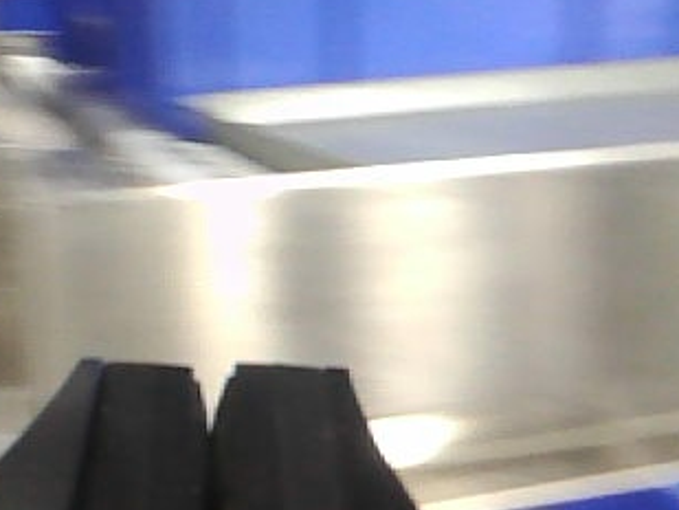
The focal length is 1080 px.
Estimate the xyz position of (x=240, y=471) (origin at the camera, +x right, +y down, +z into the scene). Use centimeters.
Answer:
(-0.8, 1.8, 9.3)

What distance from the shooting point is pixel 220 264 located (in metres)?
0.28

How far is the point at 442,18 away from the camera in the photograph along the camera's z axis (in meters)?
0.56

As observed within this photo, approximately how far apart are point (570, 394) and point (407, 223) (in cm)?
7.7

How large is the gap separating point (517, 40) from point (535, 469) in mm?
313

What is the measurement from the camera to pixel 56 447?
0.09 meters

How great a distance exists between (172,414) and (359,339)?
197 millimetres

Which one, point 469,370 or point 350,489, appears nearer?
point 350,489

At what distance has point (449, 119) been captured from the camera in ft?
1.68

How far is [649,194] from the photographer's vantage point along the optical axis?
320 millimetres

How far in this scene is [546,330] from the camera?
1.059ft

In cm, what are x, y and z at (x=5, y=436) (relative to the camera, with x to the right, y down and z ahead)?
(-10.5, 5.8, 33.5)

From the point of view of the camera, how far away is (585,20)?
0.60 m

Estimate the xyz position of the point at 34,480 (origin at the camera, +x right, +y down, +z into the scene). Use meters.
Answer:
(-0.025, 0.019, 0.088)

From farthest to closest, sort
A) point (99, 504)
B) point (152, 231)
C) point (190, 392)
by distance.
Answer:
point (152, 231) > point (190, 392) > point (99, 504)

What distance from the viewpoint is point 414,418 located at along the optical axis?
0.32m

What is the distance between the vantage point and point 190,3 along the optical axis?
51.8cm

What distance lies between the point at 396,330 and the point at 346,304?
0.058 ft

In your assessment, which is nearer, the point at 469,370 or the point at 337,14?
the point at 469,370

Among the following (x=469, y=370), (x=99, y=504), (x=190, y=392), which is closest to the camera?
(x=99, y=504)

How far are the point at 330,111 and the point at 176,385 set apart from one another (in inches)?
16.86

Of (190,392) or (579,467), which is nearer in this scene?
(190,392)

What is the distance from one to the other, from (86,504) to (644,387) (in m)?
0.28
